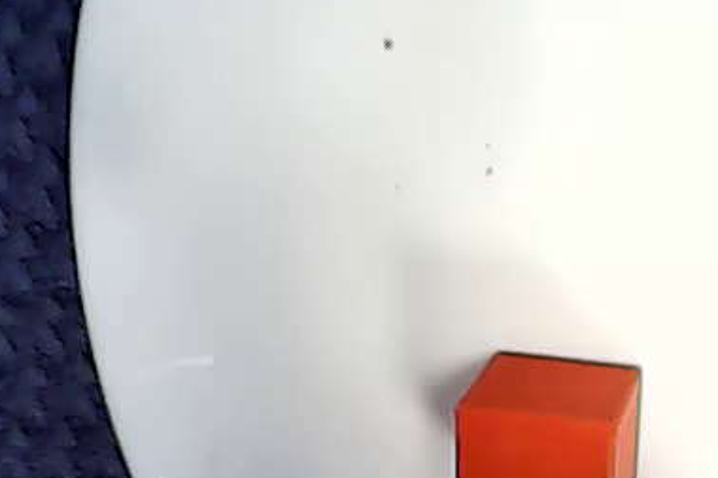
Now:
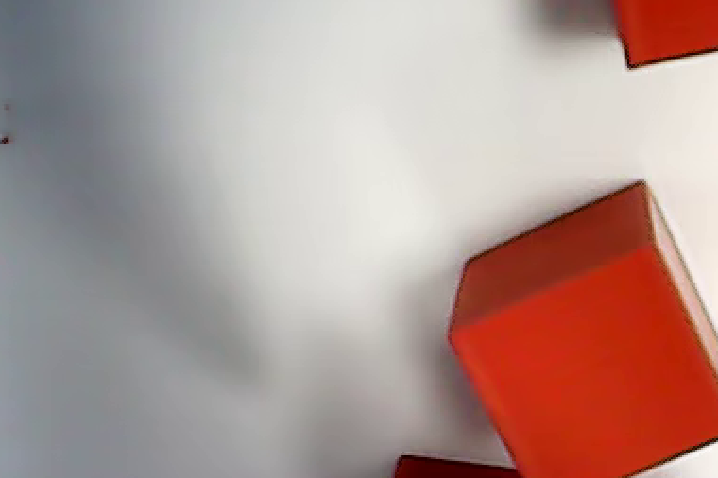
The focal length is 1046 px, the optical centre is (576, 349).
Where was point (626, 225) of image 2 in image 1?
out of view
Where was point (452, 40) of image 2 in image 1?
out of view
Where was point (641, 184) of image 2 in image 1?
out of view
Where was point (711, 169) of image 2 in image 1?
out of view
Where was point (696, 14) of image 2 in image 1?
out of view
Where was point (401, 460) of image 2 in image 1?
out of view
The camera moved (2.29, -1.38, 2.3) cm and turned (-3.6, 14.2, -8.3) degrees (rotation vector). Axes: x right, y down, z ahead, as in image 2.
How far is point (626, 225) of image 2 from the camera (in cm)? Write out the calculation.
Same point in image 1: out of view, so can't triangulate
Estimated depth ≈ 9.5 cm
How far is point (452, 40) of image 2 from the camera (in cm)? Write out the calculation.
Same point in image 1: out of view, so can't triangulate
Estimated depth ≈ 9.9 cm
